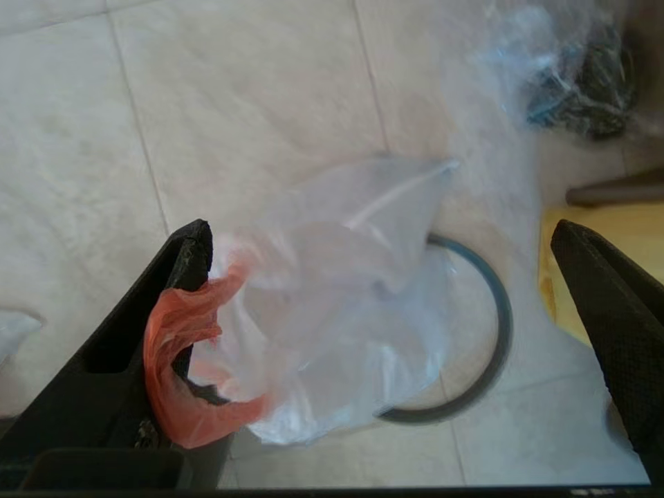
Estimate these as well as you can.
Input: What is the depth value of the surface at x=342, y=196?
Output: 58 centimetres
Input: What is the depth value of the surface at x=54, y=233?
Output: 59 centimetres
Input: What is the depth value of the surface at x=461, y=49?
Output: 57 centimetres
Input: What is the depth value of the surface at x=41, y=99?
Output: 58 centimetres
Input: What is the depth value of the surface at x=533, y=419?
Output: 60 centimetres
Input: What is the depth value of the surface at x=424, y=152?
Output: 58 centimetres
